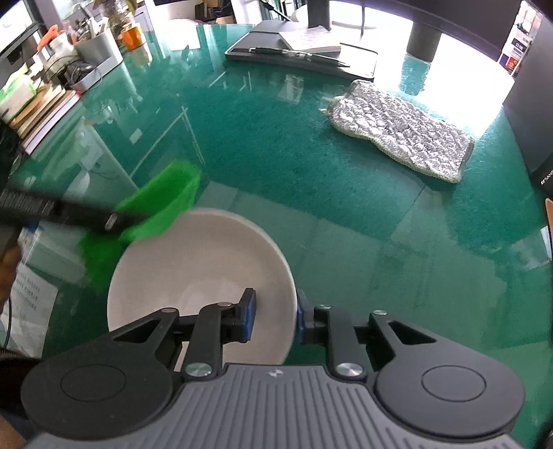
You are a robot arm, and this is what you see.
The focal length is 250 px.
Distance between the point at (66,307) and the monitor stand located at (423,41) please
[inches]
approx 30 in
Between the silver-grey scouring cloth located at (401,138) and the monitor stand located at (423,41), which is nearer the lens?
Going with the silver-grey scouring cloth.
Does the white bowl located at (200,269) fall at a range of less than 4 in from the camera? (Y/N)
N.
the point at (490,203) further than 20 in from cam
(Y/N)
N.
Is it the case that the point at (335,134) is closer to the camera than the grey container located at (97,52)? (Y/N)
Y.
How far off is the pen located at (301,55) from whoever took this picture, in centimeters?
About 29 cm from the camera.
